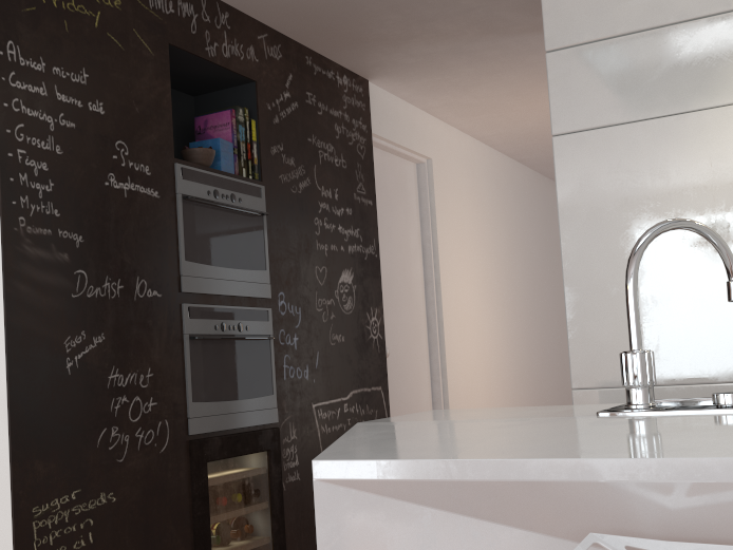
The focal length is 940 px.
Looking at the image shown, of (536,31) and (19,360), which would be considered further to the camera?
(536,31)

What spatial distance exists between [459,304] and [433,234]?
50 cm

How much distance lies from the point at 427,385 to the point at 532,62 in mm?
1872

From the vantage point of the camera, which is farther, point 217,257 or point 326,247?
point 326,247

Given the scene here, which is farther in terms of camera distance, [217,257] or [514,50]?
[514,50]

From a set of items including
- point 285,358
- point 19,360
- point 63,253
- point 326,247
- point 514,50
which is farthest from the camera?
point 514,50

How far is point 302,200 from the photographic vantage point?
4125 mm

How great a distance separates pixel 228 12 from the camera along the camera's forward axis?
375 centimetres

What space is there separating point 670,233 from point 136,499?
1.99 metres

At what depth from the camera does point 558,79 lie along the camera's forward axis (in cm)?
346

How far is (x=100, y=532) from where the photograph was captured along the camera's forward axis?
2.79 meters

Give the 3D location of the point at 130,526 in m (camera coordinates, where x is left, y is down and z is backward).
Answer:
(0.75, 0.80, -2.91)

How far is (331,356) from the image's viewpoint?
13.8 ft

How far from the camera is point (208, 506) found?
10.7 feet

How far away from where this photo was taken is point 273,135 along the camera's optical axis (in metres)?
3.96

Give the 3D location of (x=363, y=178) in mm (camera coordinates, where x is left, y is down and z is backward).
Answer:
(16, -479, -4706)

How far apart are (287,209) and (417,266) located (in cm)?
161

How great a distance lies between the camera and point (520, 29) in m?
4.30

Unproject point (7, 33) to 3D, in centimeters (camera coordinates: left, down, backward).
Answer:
(104, -70, -268)

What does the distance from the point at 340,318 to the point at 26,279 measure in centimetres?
191

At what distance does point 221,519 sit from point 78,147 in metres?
1.41

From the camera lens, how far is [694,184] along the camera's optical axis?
3.23m

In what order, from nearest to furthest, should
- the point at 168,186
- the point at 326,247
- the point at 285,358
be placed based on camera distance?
1. the point at 168,186
2. the point at 285,358
3. the point at 326,247
